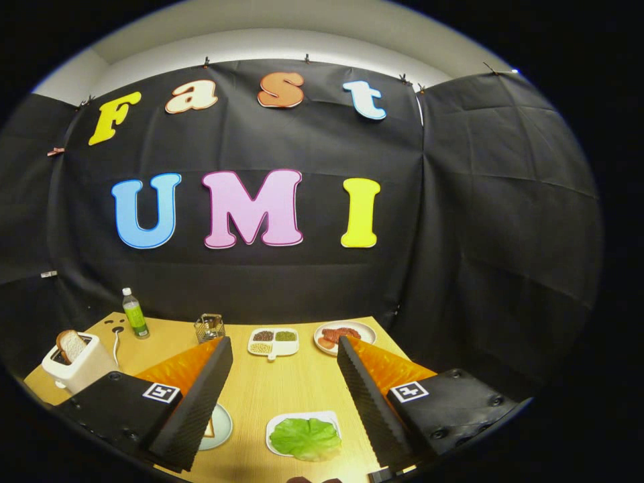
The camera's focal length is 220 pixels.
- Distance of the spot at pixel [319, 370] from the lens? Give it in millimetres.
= 481
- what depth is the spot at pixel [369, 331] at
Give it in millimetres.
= 648
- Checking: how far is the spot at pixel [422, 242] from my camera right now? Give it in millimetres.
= 917
